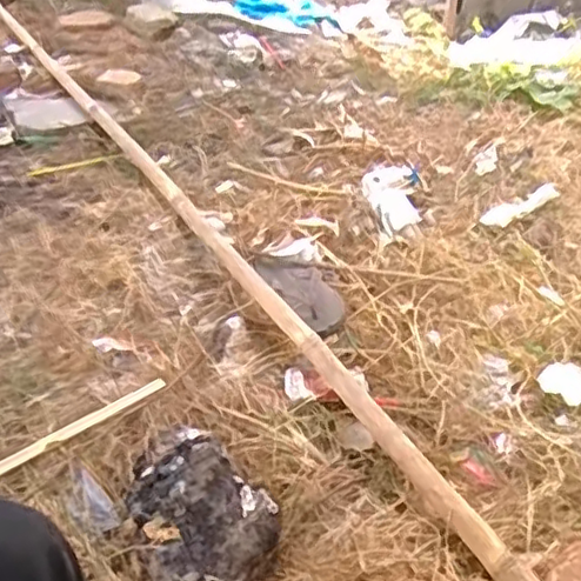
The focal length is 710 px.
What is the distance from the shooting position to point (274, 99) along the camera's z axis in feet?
6.75

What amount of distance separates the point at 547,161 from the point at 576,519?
3.002 feet

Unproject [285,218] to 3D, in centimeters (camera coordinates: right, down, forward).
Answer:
(-1.1, -15.2, 150.4)

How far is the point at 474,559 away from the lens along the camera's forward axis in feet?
2.95

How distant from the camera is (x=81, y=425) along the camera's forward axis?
1.05 m

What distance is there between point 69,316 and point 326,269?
47.6cm

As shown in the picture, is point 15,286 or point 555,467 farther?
point 15,286

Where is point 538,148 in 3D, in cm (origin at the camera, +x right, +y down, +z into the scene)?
(57.6, -32.9, 165.8)

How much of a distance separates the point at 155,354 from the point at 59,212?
48.2 cm

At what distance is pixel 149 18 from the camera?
7.780 feet

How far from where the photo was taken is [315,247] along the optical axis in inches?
55.72

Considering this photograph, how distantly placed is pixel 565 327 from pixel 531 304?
7.8cm

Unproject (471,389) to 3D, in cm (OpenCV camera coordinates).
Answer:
(29.1, 16.0, 114.3)

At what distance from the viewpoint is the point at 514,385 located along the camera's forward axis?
114.8 centimetres

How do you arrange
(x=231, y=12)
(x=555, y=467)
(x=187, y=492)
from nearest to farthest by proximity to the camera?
(x=187, y=492) → (x=555, y=467) → (x=231, y=12)

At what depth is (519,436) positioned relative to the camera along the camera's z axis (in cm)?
106.0

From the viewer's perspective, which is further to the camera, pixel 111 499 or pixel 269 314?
pixel 269 314

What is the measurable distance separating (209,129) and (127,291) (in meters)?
0.67

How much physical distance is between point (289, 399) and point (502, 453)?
1.083 ft

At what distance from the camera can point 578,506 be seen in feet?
3.12

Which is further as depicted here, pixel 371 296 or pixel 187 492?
pixel 371 296

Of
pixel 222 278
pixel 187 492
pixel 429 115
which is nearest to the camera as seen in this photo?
pixel 187 492

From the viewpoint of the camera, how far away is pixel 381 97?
6.739ft
